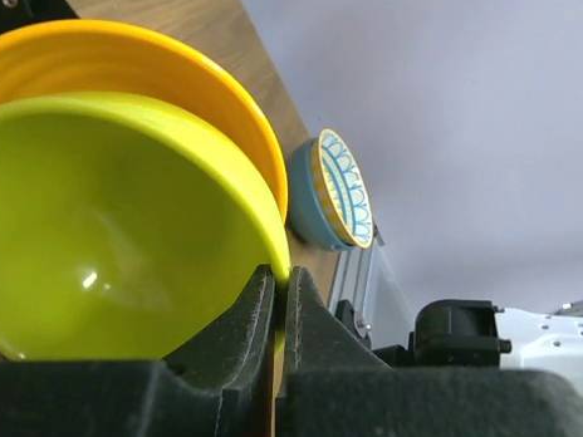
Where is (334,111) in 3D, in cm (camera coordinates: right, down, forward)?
(5.6, -13.7, 62.8)

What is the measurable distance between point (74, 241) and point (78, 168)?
2.8 centimetres

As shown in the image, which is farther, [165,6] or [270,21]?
[270,21]

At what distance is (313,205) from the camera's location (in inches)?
17.41

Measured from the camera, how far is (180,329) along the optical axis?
0.583 ft

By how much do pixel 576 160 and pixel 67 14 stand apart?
1.968ft

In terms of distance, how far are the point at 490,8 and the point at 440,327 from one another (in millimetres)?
360

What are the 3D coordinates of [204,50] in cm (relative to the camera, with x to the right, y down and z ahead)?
(-7.7, -14.8, 43.4)

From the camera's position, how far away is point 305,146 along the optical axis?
464 millimetres

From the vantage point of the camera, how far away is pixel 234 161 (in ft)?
0.44

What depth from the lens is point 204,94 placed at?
16.8cm

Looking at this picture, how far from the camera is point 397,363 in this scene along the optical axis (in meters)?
0.43

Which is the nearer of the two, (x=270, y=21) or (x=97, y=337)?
(x=97, y=337)

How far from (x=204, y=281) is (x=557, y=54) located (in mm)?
533

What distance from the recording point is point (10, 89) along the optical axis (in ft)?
0.53

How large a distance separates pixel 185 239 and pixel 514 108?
1.729 feet

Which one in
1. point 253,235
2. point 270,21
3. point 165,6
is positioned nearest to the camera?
point 253,235

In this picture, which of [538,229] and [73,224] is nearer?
[73,224]

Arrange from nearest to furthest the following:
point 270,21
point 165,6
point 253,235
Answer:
point 253,235 < point 165,6 < point 270,21

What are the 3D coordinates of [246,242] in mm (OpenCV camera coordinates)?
(-15, 8, 162)

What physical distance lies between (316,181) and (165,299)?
27.4 centimetres

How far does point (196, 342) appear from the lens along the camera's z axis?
90 mm

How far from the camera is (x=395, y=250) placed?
0.73 meters
